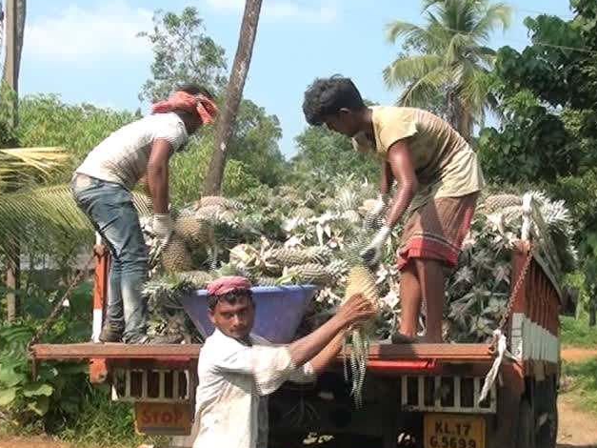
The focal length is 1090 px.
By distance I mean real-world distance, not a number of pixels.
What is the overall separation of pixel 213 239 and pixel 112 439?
135 inches

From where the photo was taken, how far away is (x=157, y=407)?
18.2ft

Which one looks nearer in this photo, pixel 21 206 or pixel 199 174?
pixel 21 206

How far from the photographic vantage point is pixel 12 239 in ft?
29.0

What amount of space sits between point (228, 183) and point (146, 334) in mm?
15961

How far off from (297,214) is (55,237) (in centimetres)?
363

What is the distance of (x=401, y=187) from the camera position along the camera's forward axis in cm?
482

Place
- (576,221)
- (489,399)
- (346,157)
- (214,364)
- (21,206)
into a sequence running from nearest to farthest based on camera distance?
(214,364) < (489,399) < (21,206) < (576,221) < (346,157)

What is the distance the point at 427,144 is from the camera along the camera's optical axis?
17.0 feet

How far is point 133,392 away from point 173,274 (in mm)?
688

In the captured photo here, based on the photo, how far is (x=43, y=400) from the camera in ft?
28.5

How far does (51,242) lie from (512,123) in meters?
4.59

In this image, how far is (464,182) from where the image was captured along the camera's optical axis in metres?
5.23

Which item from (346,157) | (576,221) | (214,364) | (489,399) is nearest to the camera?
(214,364)

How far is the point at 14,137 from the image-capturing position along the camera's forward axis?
11466 mm

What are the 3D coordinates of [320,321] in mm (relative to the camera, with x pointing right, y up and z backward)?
(110, -490, -5477)

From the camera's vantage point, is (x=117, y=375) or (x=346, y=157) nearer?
(x=117, y=375)

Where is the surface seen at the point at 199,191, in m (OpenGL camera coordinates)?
(-1.91, 0.63, -21.12)

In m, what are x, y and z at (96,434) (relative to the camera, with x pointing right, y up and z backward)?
(-1.61, -1.68, -8.74)

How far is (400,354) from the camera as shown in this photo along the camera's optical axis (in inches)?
183

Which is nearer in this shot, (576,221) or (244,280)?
(244,280)

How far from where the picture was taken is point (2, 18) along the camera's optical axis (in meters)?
13.2

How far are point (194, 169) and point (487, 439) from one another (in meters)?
17.8
